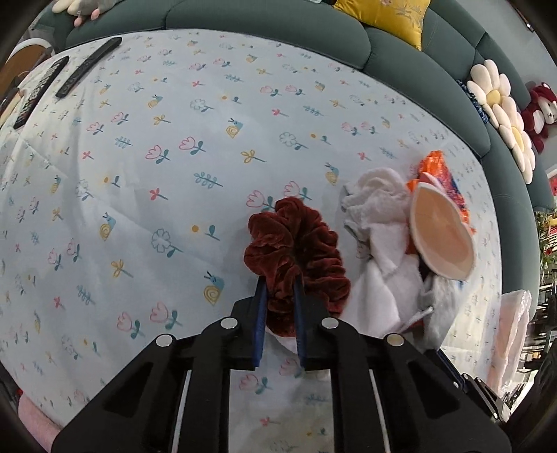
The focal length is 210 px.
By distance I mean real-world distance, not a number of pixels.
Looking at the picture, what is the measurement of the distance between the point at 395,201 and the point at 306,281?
0.305 ft

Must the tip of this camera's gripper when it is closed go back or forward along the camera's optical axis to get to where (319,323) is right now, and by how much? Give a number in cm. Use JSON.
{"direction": "back", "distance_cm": 5.4}

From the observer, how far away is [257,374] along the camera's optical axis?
12.4cm

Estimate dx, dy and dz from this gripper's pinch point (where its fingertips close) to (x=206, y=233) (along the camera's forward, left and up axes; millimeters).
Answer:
(15, 51, 30)

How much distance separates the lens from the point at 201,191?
152mm

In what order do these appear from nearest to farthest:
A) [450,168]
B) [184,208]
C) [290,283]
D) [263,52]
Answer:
[290,283] → [184,208] → [263,52] → [450,168]

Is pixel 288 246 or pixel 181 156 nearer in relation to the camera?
pixel 288 246

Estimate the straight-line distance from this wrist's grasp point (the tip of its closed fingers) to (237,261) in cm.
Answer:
3.4

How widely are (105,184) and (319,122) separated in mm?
212

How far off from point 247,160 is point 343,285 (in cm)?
12.0

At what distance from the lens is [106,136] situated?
0.144 meters

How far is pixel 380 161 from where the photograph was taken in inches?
8.13

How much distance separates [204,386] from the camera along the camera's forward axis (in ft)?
0.148

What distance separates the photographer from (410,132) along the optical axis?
243 millimetres

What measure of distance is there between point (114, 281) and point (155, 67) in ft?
0.816

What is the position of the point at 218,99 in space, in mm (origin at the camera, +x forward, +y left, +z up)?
(182, 60, 126)

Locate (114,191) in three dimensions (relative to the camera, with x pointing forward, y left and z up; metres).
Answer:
(0.135, 0.133, 0.028)

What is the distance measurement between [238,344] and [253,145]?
6.10 inches

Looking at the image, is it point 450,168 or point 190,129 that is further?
point 450,168

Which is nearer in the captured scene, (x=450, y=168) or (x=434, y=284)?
(x=434, y=284)

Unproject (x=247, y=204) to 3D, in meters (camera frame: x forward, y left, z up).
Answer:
(0.159, 0.024, 0.017)

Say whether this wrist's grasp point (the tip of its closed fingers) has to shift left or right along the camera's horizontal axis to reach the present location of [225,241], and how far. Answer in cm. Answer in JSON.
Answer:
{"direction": "left", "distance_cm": 3.7}

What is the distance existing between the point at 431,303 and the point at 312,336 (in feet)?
0.379

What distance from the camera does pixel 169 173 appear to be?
0.150 metres

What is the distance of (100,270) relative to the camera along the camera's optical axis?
0.381 ft

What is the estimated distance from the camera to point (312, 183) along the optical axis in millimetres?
177

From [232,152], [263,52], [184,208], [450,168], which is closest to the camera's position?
[184,208]
